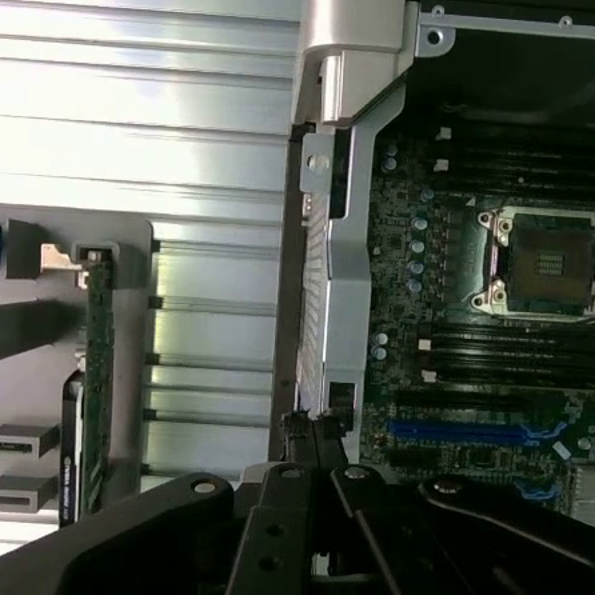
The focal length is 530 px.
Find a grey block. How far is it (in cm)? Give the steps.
Location: (15, 494)
Edges: (20, 511), (21, 476)
Apparent size = √((21 - 20)² + (511 - 476)²) = 35 px
Actual size ≈ 2.2 cm
Depth = focal length × actual size / apparent size = 530 × 2.2 / 35 = 33.3 cm
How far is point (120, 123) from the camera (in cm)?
36.5
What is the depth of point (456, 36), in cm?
20.6
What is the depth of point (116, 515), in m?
0.091
